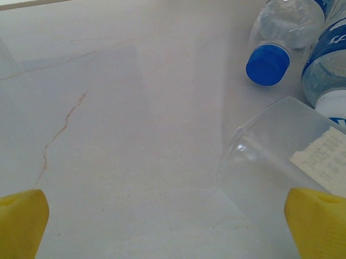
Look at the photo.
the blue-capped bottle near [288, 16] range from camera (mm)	194
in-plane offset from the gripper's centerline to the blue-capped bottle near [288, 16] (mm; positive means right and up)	102, 59
